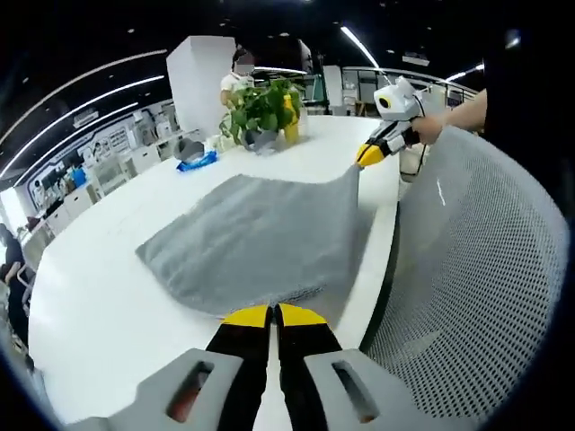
depth order the potted plant at (261, 109) vs the grey towel at (257, 242) - farther: the potted plant
depth order pixel (363, 299) vs pixel (284, 227) - farther: pixel (284, 227)
depth order pixel (361, 318) vs pixel (433, 134) - farther: pixel (433, 134)
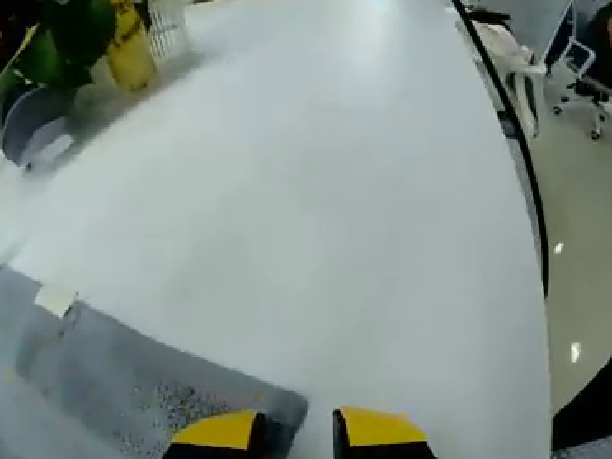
depth order pixel (362, 164) vs the towel at (43, 413) - farther: pixel (362, 164)
depth order pixel (129, 141) vs pixel (177, 203) - farther: pixel (129, 141)
depth order pixel (266, 103) vs pixel (210, 47) - farther: pixel (210, 47)
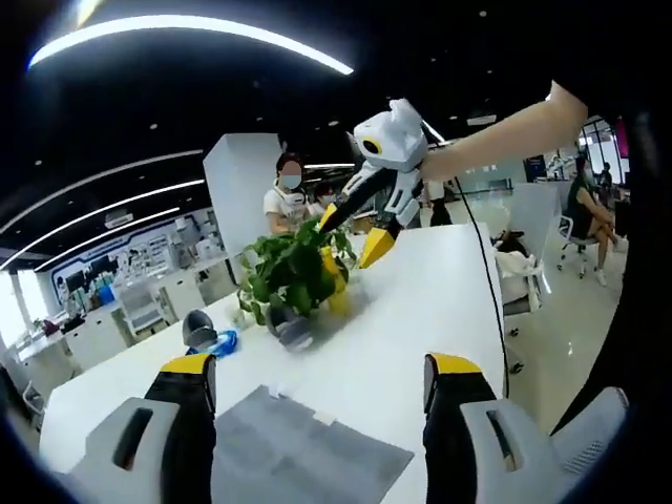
depth order pixel (148, 289) vs pixel (398, 306) - farther: pixel (148, 289)
depth order the table at (420, 305) vs pixel (265, 371) - farther: the table at (420, 305)
depth order the potted green plant at (294, 278) vs pixel (233, 294) - farther: pixel (233, 294)
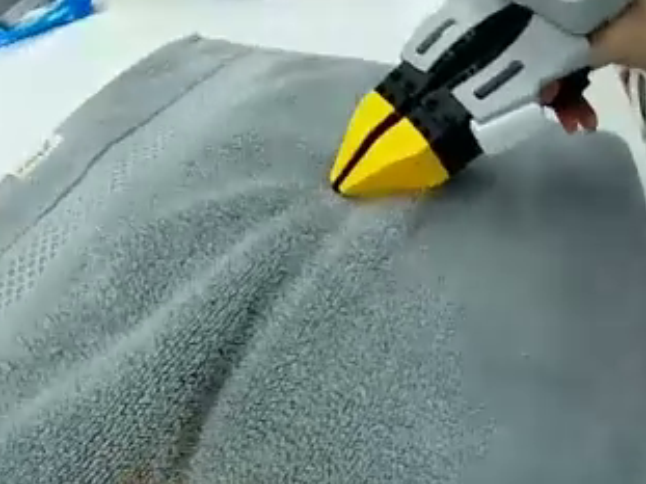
depth order the blue packet at (44, 19) vs the grey towel at (252, 314) - farther: the blue packet
depth order pixel (574, 339) vs pixel (543, 441) - farther: pixel (574, 339)
